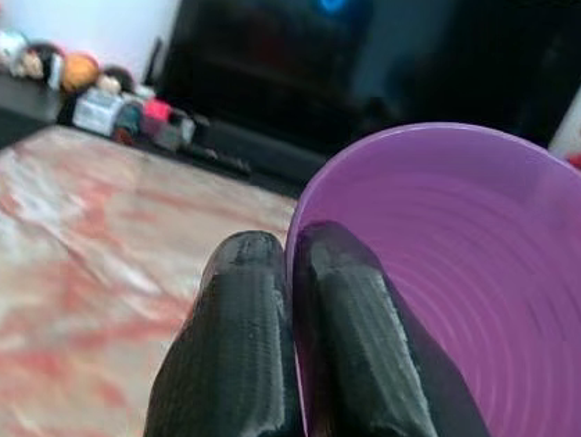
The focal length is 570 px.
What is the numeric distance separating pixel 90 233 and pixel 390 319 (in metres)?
0.523

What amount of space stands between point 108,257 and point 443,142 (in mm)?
453

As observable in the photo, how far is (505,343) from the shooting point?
4.97 inches

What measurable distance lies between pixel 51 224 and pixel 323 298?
0.522 metres

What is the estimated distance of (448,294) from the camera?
0.435ft

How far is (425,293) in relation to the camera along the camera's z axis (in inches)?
5.30

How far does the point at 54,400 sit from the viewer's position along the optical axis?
341 millimetres

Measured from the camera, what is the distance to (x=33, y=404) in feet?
1.086

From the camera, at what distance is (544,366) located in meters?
0.121

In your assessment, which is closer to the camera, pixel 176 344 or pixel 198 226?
pixel 176 344

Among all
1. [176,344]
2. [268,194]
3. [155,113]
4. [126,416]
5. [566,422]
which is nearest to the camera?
[176,344]

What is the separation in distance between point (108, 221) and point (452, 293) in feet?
1.672

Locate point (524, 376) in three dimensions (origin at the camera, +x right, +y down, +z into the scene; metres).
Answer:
(0.048, 0.033, 0.122)

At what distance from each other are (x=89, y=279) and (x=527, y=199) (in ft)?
1.372

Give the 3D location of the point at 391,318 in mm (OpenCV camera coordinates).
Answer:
(12, 12, 67)

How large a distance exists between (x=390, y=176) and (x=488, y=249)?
29 mm

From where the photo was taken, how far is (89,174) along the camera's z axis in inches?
27.38

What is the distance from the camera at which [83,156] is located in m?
0.761

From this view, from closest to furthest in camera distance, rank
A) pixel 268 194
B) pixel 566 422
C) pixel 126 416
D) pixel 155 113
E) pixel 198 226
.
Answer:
pixel 566 422, pixel 126 416, pixel 198 226, pixel 268 194, pixel 155 113

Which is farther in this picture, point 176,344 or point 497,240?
point 497,240

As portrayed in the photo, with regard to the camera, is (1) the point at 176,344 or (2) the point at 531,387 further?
(2) the point at 531,387

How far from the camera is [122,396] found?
36.4 cm

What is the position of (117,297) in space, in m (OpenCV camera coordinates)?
(-0.146, 0.066, 0.464)
